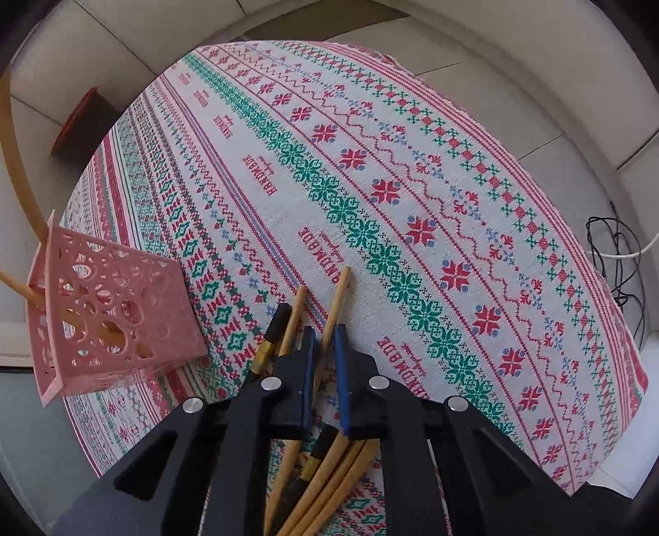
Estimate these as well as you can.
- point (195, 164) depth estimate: 17 cm
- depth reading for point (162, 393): 15 cm
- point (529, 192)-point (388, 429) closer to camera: point (388, 429)
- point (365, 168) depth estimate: 13 cm
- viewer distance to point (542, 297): 10 cm
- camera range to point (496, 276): 11 cm
